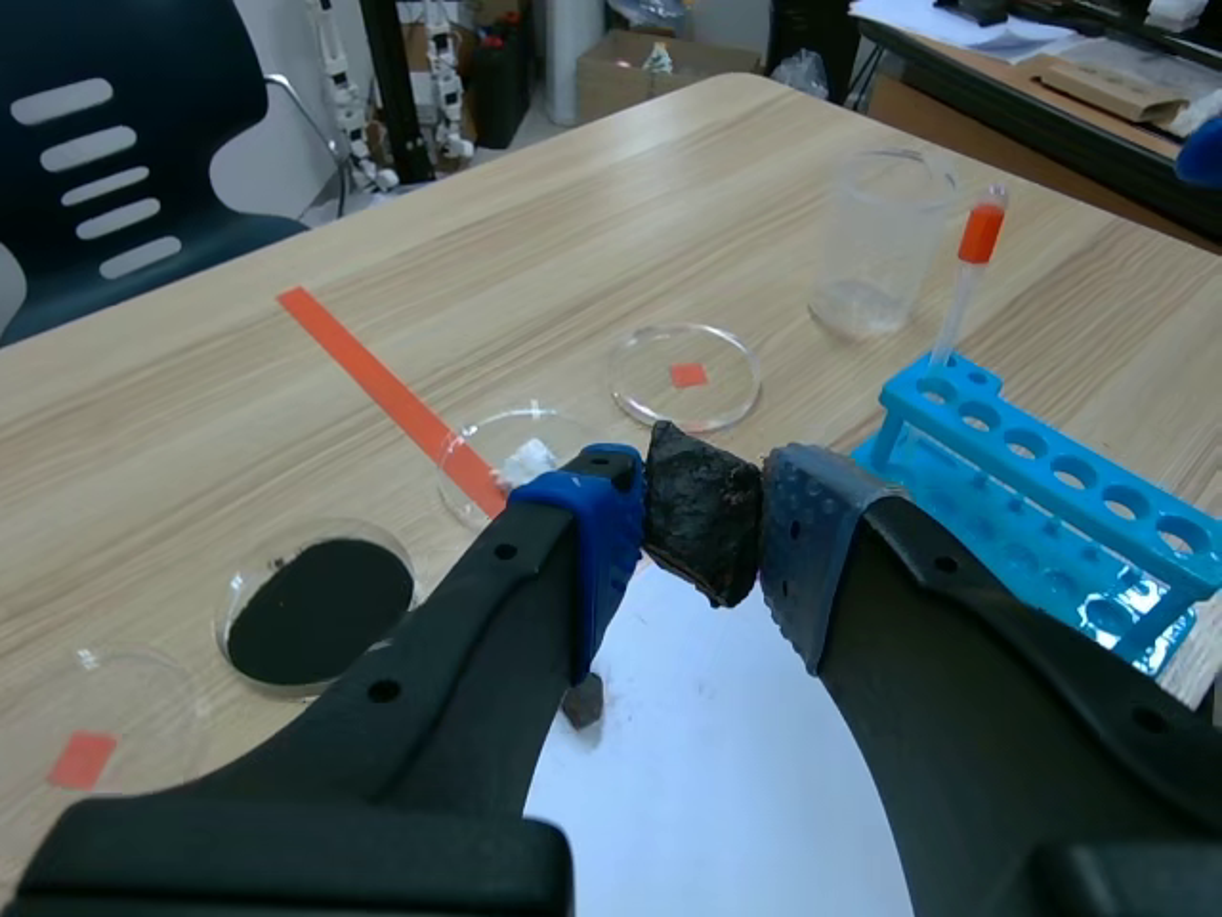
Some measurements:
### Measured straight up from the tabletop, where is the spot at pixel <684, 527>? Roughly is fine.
Its height is 184 mm.

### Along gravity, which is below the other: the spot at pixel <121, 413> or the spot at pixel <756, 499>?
It's the spot at pixel <121, 413>.

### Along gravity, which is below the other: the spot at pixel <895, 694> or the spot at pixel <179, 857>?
The spot at pixel <895, 694> is lower.

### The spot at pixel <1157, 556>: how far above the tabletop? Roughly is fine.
It's 75 mm up.

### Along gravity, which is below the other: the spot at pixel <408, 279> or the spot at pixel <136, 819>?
The spot at pixel <408, 279> is lower.

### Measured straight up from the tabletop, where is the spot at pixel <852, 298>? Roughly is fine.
Its height is 24 mm.

